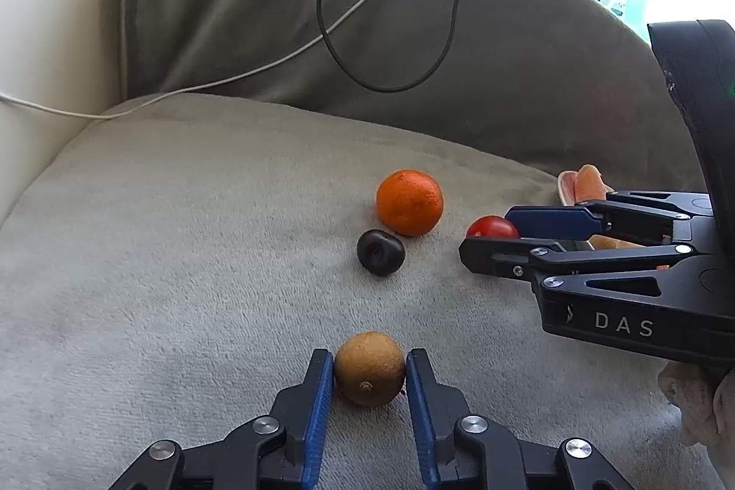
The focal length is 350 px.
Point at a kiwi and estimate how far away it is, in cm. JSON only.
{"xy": [368, 359], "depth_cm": 11.1}
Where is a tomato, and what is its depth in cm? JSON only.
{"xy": [494, 227], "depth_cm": 17.4}
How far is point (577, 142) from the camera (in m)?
0.314
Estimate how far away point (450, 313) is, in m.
0.165
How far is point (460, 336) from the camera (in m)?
0.158
